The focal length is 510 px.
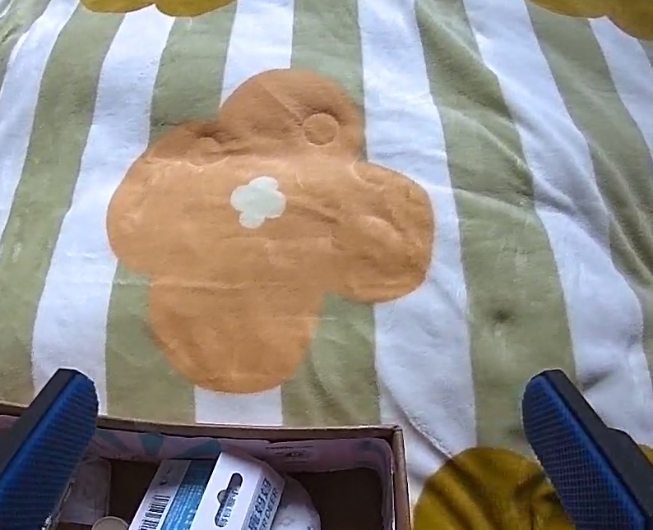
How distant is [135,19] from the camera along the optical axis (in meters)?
0.493

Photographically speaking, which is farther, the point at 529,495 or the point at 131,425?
the point at 529,495

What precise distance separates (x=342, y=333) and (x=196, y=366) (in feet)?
0.355

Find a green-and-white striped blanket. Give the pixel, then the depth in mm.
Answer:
(472,165), 399 mm

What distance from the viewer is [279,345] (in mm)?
356

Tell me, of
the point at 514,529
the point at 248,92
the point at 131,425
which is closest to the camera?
the point at 131,425

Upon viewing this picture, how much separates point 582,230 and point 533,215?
46 mm

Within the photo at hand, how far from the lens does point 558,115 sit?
1.351ft

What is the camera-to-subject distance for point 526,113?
415mm

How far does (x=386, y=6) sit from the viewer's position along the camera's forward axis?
49.2 centimetres

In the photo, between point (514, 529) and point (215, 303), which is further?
point (215, 303)

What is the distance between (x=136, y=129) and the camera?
17.55 inches

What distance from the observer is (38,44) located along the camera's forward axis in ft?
1.549

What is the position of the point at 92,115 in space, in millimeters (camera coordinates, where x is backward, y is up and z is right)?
(-452, 148, -235)

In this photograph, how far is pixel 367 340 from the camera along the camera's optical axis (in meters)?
0.353

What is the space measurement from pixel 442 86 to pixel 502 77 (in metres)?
0.062

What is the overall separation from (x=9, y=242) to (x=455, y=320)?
0.390 metres

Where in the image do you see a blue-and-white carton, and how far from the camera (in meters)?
(217, 510), 0.241 meters

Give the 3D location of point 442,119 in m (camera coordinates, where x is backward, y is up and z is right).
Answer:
(-0.424, 0.127, 0.104)
